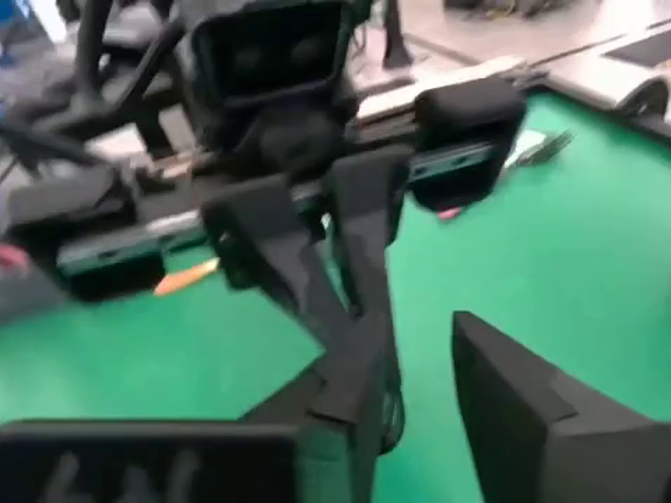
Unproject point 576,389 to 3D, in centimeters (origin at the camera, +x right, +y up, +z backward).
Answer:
(3.6, -2.1, -6.5)

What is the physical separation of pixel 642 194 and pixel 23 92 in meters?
1.00

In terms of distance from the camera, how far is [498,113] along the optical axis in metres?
0.17

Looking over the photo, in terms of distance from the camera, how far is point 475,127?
18.5 centimetres

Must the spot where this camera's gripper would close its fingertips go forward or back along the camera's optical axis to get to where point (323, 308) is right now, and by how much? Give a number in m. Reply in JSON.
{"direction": "forward", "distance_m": 0.041}

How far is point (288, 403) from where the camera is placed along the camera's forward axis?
0.06m

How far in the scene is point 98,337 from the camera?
16.17 inches

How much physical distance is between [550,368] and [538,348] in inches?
9.50

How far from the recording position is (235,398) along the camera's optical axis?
319mm

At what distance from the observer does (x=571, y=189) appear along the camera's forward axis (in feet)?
1.36

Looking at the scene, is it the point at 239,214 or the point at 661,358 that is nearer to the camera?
the point at 239,214

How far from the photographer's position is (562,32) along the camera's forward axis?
3.24 metres

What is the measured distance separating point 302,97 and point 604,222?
0.31 meters

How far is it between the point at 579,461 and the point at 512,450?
20 millimetres

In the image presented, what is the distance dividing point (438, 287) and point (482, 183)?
0.16 meters

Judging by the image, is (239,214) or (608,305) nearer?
(239,214)

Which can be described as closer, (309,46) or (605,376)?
(309,46)

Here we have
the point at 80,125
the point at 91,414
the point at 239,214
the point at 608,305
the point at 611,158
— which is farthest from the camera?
the point at 80,125

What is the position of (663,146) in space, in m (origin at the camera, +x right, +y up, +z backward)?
(0.330, 0.107, -0.427)

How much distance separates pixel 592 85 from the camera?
53.6 cm

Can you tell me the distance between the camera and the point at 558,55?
2.92 metres

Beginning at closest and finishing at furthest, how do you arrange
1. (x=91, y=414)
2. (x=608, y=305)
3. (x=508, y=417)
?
(x=508, y=417) < (x=608, y=305) < (x=91, y=414)

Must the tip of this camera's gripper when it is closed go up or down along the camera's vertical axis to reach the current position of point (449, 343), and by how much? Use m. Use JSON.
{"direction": "down", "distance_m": 0.044}

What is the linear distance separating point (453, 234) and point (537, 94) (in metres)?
0.32

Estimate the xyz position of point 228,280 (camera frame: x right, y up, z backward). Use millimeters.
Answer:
(-41, -11, -179)

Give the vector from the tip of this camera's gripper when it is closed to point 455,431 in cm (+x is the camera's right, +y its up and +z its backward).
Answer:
(4.9, -8.5, -15.0)

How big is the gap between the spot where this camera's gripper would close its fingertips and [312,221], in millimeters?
88
